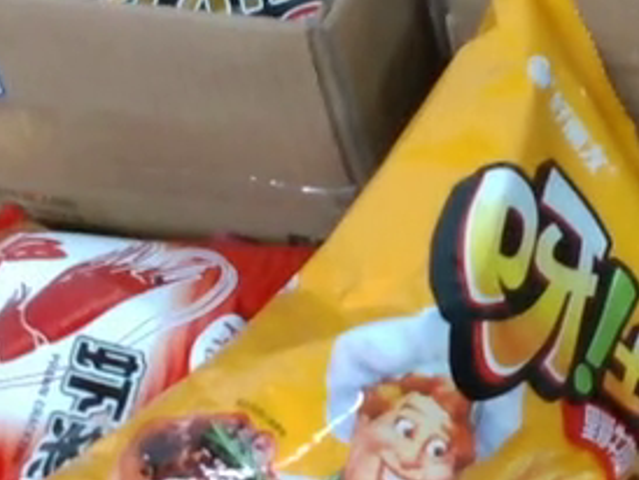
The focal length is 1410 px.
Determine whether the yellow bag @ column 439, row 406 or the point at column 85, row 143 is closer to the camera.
the yellow bag @ column 439, row 406
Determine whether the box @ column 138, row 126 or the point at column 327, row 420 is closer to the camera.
the point at column 327, row 420
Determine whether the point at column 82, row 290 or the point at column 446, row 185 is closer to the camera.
the point at column 446, row 185
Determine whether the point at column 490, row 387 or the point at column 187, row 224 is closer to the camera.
the point at column 490, row 387
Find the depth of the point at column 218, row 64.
20.0 inches
